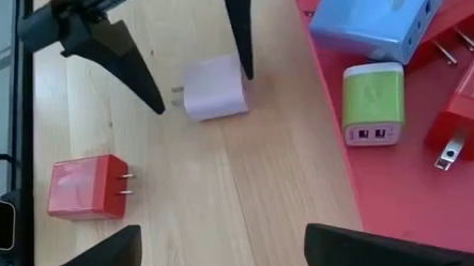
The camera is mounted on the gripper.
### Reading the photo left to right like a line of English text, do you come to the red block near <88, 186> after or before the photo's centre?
before

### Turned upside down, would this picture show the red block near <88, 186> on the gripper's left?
no

